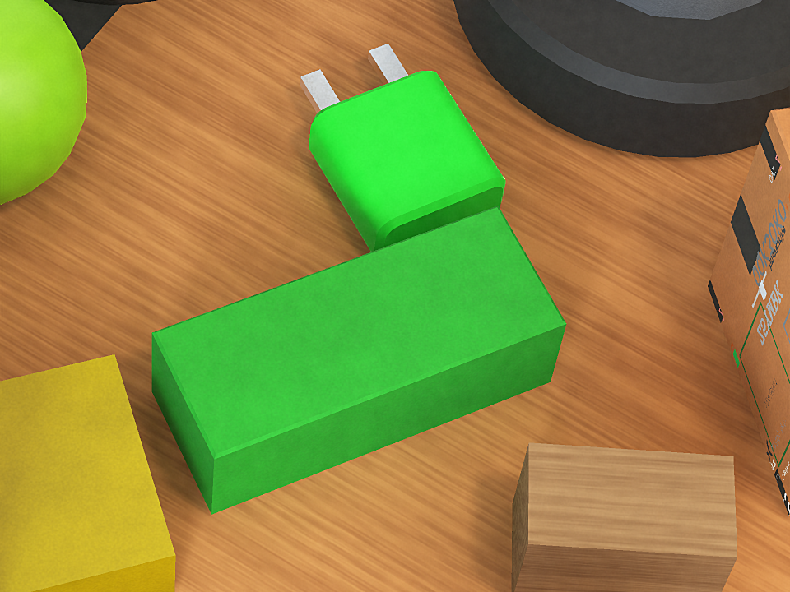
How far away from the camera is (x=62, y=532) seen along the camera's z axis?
0.65 metres

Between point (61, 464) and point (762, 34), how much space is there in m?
0.23

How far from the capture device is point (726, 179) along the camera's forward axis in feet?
2.47

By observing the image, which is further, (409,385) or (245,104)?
(245,104)

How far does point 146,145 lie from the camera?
0.74m

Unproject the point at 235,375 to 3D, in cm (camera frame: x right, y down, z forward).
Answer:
(-4.1, 2.0, 66.9)

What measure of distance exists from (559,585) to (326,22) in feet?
0.64

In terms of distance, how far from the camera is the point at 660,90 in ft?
2.38

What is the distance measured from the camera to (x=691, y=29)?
73.5 centimetres

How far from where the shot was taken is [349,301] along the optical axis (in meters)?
0.68

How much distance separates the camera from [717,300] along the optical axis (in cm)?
72.6

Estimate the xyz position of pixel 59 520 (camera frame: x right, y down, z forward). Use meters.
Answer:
(-0.084, 0.056, 0.653)

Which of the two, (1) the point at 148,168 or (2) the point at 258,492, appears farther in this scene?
(1) the point at 148,168

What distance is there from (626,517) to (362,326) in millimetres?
85

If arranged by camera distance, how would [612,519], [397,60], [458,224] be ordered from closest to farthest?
[612,519] → [458,224] → [397,60]

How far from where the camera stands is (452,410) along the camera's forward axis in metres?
0.70

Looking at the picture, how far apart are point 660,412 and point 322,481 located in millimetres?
95
